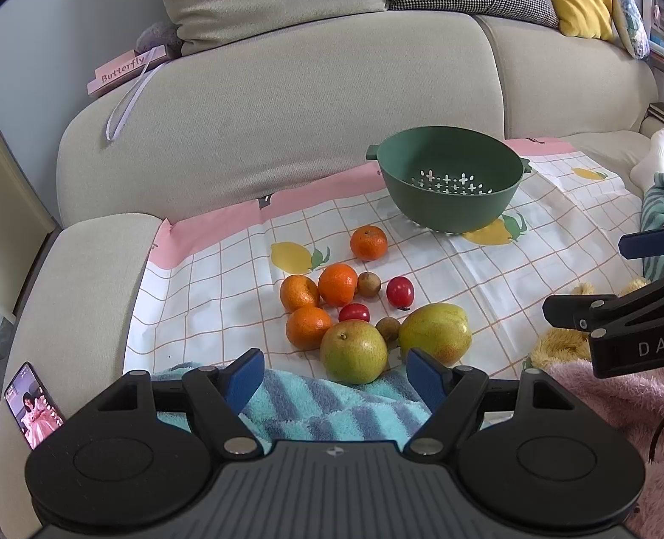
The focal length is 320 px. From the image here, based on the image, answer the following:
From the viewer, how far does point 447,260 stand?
36.5 cm

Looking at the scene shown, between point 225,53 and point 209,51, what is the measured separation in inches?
1.57

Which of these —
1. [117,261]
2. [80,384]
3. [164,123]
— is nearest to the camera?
[80,384]

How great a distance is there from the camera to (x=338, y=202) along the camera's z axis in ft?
1.54

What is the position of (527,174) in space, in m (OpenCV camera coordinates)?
(0.331, -0.163, 0.446)

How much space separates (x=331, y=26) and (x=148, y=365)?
0.62 m

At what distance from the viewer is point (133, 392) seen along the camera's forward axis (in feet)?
0.25

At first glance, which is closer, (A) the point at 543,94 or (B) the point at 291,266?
(B) the point at 291,266

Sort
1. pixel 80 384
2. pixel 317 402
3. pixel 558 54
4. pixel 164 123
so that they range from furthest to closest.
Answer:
pixel 558 54 → pixel 164 123 → pixel 80 384 → pixel 317 402

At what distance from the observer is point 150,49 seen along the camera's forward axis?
453 mm

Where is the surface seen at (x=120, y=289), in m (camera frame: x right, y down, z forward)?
(-0.314, 0.027, 0.393)

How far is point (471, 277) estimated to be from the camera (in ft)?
1.13

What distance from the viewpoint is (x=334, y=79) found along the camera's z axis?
489mm

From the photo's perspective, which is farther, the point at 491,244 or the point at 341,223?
the point at 341,223

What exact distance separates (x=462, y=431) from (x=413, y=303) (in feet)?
0.94

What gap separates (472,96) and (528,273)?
42.0 cm

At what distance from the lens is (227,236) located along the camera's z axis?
1.543ft

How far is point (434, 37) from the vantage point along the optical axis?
0.48m

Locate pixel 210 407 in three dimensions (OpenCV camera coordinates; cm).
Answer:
(-3.2, 3.6, 7.3)

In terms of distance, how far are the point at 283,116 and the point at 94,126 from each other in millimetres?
380

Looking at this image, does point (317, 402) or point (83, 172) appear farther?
point (83, 172)

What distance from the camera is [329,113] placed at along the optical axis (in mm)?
515

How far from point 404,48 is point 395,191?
0.35 meters
